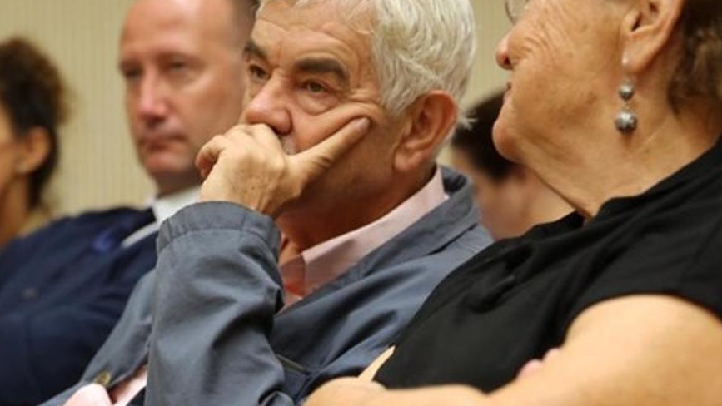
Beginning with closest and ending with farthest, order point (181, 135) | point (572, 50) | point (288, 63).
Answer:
point (572, 50) < point (288, 63) < point (181, 135)

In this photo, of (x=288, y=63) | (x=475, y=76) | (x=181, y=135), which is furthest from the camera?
(x=475, y=76)

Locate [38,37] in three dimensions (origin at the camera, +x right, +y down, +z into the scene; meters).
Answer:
(-0.77, -0.39, 8.31)

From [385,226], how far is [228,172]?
1.23ft

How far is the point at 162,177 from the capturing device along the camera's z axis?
19.9 feet

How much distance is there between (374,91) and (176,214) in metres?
0.44

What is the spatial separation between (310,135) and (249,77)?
20 cm

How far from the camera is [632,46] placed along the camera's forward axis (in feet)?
10.2

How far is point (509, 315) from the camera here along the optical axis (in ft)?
9.70

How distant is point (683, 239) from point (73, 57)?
5.68 meters

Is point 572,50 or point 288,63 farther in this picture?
point 288,63

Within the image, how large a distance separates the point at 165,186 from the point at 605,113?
2992 mm

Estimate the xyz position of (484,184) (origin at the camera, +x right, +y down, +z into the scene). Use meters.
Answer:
(0.28, -0.04, 7.84)

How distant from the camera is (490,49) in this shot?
24.0 feet

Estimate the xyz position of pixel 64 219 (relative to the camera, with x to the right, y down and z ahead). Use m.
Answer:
(-0.54, 0.03, 6.36)

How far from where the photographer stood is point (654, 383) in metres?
2.56

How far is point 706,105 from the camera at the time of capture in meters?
3.06

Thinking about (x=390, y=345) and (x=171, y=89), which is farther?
(x=171, y=89)

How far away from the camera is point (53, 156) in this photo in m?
7.75

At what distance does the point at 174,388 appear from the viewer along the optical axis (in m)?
3.48

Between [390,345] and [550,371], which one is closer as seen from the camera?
[550,371]

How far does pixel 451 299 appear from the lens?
3.22 m

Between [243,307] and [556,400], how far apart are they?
1.04 metres
